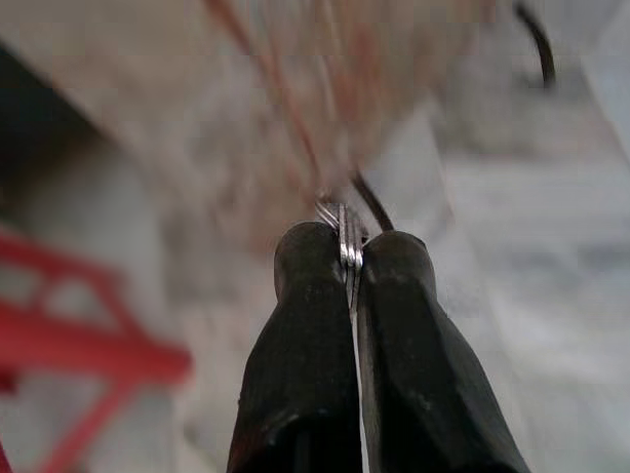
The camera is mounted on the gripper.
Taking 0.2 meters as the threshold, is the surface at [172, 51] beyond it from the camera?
yes
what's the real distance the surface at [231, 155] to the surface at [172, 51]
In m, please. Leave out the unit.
0.121
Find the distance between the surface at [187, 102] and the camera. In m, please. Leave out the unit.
0.366
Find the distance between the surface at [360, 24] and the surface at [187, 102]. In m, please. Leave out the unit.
0.215
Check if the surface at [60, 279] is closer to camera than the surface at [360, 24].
no
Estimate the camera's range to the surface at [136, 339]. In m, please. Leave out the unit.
0.733
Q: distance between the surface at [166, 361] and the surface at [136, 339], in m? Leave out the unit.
0.075
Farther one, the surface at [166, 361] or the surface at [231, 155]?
surface at [166, 361]
